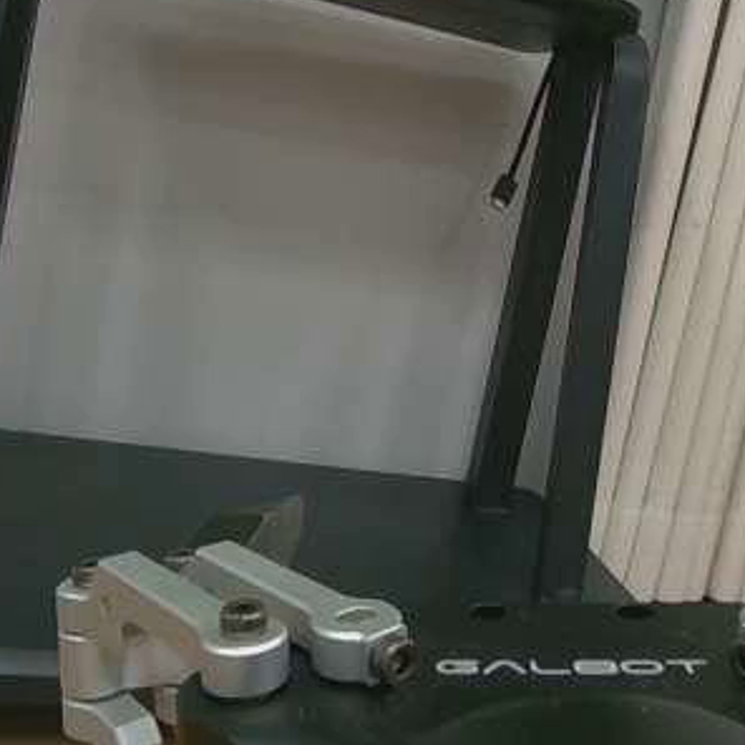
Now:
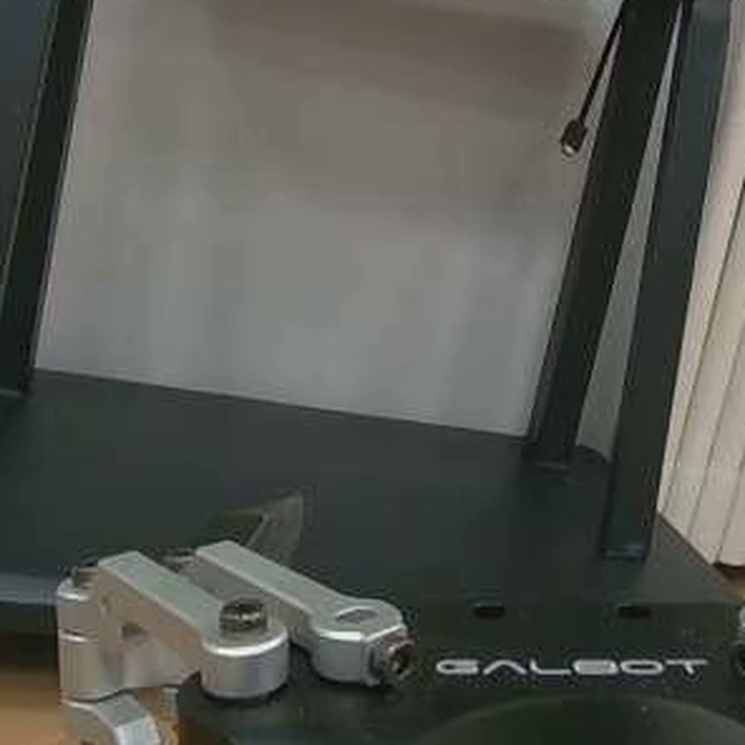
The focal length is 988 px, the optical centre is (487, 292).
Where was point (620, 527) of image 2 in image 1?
[553, 570]
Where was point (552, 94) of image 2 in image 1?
[483, 149]
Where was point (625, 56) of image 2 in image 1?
[553, 112]
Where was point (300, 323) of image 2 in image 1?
[242, 374]
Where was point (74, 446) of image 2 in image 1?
[12, 507]
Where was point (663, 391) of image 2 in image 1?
[593, 437]
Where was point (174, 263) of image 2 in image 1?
[115, 318]
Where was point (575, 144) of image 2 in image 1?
[505, 198]
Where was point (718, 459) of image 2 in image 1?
[654, 498]
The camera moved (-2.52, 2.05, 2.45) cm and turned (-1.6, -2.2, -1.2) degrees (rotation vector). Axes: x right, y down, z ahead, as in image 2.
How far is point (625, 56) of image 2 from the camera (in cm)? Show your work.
Same point in image 1: (553, 112)
Lens distortion: small
With the camera's turn undone = (553, 112) rotated by (1.6, 2.2, 1.2) degrees = (596, 85)
Parallax in x = 596 - 625 = -29 px
Pixels from centre = 596 - 487 = 109 px
Depth = (focal length · move right - pixels from centre · move ahead) / parallax = (988 · (-2.52) - 109 · 2.45) / (-29) = (-2489.76 - 267.05) / (-29) = -2756.81 / (-29) = 95.1 cm
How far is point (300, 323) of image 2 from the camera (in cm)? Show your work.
Same point in image 1: (242, 374)
Lens distortion: small
With the camera's turn undone = (242, 374) rotated by (1.6, 2.2, 1.2) degrees = (281, 341)
Parallax in x = 281 - 300 = -19 px
Pixels from centre = 281 - 487 = -206 px
Depth = (focal length · move right - pixels from centre · move ahead) / parallax = (988 · (-2.52) - (-206) · 2.45) / (-19) = (-2489.76 - (-504.7)) / (-19) = -1985.06 / (-19) = 104.5 cm
